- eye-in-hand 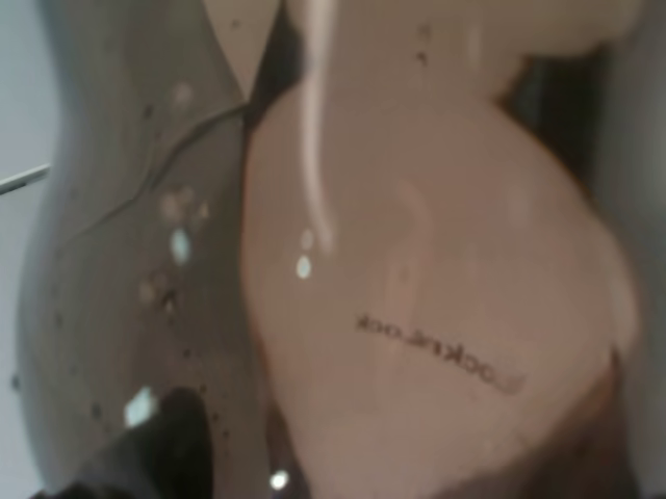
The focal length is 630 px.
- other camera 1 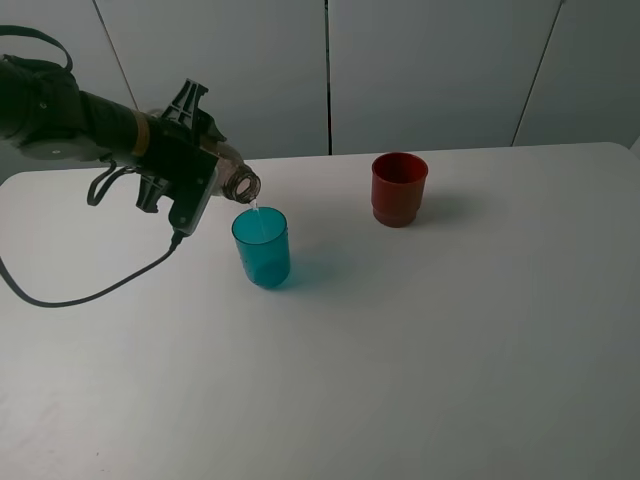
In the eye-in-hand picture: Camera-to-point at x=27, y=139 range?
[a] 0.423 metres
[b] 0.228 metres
[a] 0.423 metres
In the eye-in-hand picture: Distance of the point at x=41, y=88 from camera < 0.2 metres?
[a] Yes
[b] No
[b] No
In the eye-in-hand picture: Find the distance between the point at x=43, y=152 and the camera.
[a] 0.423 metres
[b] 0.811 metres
[a] 0.423 metres
